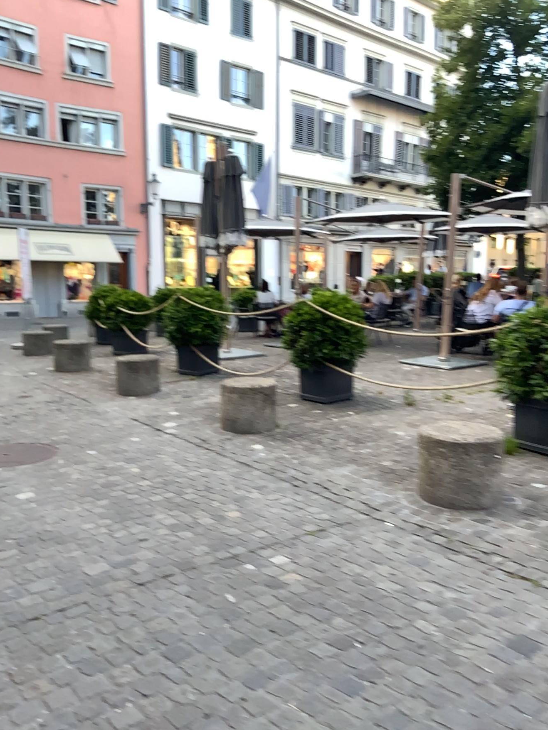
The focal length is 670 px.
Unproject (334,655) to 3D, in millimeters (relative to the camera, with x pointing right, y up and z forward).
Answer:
(212, -1015, 2323)

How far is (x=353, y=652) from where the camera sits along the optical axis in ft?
7.69

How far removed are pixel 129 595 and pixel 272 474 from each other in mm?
1917

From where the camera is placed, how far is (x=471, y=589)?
285 cm

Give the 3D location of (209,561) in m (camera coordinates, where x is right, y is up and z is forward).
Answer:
(-0.30, -0.92, 3.09)

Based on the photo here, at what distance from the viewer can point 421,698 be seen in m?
2.08

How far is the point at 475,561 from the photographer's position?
3147mm

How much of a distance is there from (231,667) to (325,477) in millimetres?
2329

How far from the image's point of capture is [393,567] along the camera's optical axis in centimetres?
307

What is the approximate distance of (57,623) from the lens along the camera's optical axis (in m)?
2.52

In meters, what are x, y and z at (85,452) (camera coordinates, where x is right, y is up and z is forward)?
(-1.41, -0.66, 4.98)

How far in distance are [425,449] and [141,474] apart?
187cm

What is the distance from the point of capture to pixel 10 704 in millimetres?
2054

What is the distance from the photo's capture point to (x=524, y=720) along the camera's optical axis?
78.3 inches

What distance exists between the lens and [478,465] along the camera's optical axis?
12.6ft

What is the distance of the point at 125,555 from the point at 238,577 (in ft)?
1.89

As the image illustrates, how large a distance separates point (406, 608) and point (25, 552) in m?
1.78
